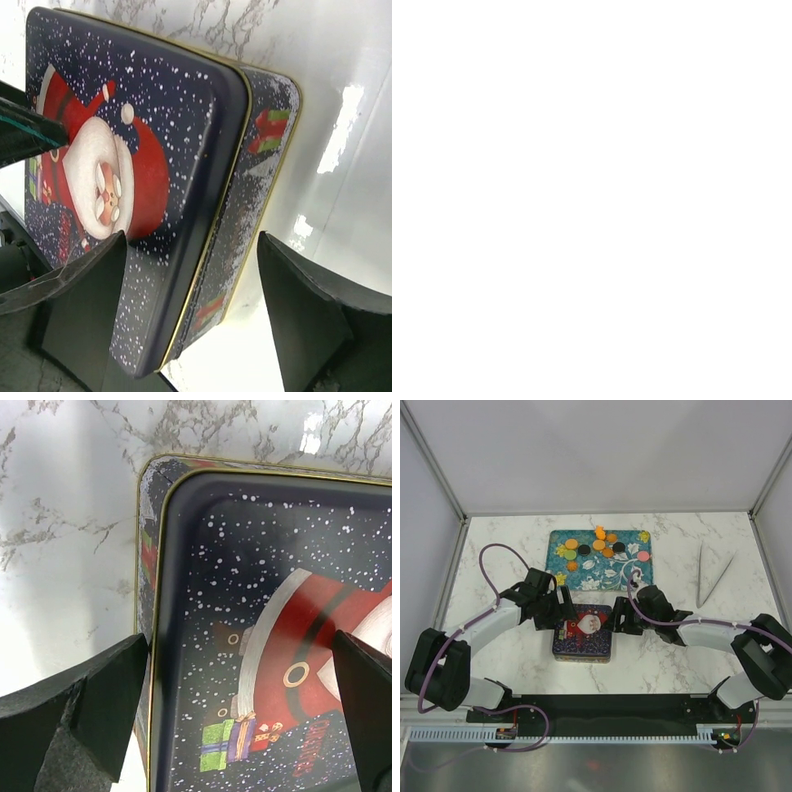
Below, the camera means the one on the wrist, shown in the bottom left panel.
For alignment with the lid near (x=327, y=614), would you move the gripper left or right? Reply in plain English.
Answer: Horizontally, the lid near (x=327, y=614) is offset from the gripper to the right.
